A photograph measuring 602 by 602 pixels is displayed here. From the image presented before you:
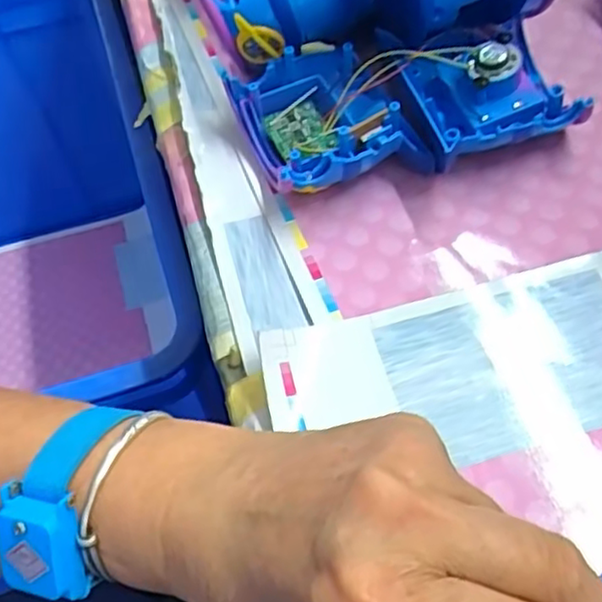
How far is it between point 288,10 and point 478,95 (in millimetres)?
105

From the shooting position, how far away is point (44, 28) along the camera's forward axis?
2.256ft

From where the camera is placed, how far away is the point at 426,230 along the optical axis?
1.086ft

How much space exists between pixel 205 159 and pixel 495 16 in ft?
0.560

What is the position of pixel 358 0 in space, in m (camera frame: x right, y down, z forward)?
(0.030, -0.157, 0.350)

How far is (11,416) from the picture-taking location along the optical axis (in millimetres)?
256

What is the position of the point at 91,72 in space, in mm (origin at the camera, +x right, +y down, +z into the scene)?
(-237, -259, 754)

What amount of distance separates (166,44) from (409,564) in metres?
0.348

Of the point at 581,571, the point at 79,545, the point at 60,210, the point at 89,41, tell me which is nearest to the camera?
the point at 581,571

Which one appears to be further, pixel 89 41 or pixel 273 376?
pixel 89 41

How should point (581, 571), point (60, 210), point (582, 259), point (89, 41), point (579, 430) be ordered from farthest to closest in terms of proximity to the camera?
point (60, 210) > point (89, 41) > point (582, 259) > point (579, 430) > point (581, 571)

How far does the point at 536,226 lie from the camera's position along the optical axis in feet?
1.078

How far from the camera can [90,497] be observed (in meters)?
0.226

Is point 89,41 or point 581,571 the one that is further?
point 89,41

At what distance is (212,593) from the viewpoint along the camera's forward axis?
0.665 ft

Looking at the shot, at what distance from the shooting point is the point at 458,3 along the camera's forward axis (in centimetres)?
33.4

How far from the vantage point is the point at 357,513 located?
167 mm

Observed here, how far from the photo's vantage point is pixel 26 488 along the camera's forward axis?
0.760 feet

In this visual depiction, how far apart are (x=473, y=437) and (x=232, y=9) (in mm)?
236

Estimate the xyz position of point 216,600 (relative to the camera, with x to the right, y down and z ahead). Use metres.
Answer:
(-0.025, 0.090, 0.202)

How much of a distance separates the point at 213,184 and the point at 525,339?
17.5cm

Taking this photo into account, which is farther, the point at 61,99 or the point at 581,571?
the point at 61,99

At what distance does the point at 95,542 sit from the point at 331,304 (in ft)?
0.472
